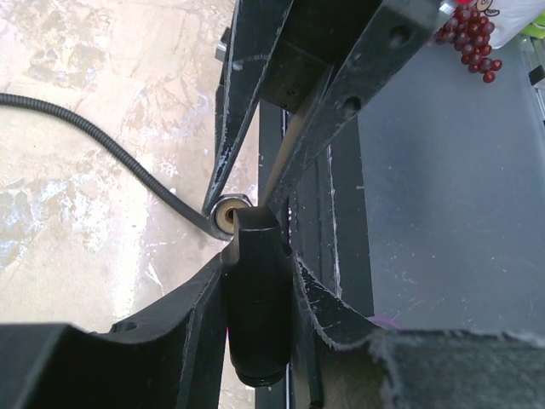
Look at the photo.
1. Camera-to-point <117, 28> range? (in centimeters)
46.2
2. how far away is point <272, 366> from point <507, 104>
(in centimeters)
70.5
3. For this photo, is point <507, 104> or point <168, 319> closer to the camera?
point <168, 319>
